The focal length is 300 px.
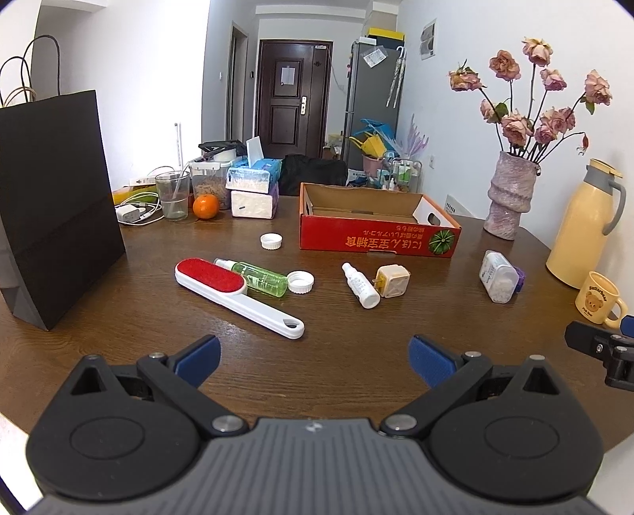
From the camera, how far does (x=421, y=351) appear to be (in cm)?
12.4

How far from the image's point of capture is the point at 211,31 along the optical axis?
7.014 feet

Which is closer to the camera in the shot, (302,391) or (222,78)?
(302,391)

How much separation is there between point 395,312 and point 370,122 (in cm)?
268.2

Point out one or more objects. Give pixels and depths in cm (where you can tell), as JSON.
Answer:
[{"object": "red box", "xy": [376, 239], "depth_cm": 56.1}, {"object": "lint brush", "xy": [233, 289], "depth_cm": 39.8}, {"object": "green bottle", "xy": [257, 277], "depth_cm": 42.8}, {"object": "white bottle", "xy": [360, 285], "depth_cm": 43.4}, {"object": "swab jar", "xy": [495, 277], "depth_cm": 45.1}, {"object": "black bag", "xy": [56, 205]}]

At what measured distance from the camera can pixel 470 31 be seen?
3.805ft

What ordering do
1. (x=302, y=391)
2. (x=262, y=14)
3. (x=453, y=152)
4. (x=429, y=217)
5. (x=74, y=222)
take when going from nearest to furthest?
(x=302, y=391)
(x=74, y=222)
(x=429, y=217)
(x=453, y=152)
(x=262, y=14)

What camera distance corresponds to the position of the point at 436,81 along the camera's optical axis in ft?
5.861

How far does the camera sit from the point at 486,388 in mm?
82

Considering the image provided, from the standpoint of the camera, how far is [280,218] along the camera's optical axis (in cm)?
69.3

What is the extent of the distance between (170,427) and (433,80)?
2.489 meters

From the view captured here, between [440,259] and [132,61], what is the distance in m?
3.342

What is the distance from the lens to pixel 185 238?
0.579 metres

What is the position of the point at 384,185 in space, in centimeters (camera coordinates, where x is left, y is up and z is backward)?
(-57.4, 66.4, -237.8)

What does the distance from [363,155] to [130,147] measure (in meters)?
2.551

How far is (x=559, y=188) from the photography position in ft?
2.411

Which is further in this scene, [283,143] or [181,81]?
[283,143]

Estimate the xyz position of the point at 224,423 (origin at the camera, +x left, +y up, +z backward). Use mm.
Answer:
(21, -37, -59)
